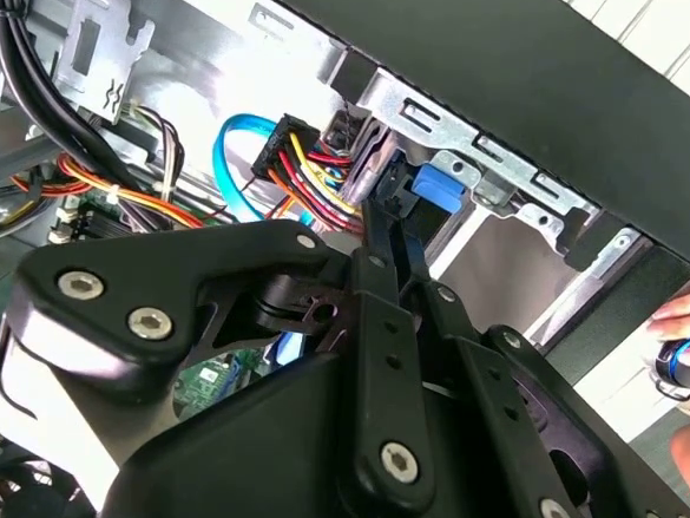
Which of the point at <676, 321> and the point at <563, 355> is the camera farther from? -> the point at <676, 321>
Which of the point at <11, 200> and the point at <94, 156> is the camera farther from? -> the point at <11, 200>
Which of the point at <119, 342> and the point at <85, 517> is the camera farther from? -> the point at <85, 517>
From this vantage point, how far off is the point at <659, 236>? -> 5.6 inches
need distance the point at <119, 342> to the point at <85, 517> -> 14.2 inches
